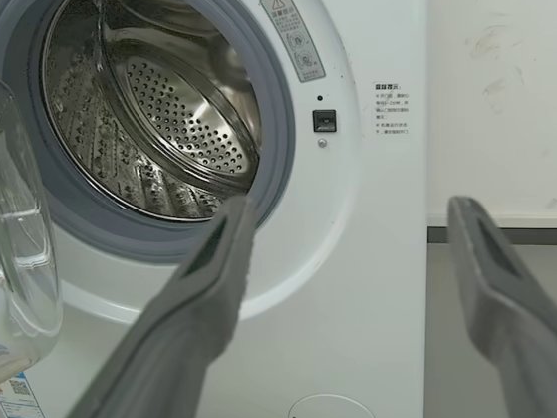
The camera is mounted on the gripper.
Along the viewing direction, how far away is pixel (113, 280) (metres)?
0.628 metres
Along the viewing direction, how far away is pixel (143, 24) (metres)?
0.844 metres
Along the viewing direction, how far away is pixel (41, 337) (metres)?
0.357 metres
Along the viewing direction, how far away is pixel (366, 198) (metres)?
0.474 metres
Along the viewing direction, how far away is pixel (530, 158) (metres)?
0.992 metres
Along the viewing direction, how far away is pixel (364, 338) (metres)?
0.558 metres
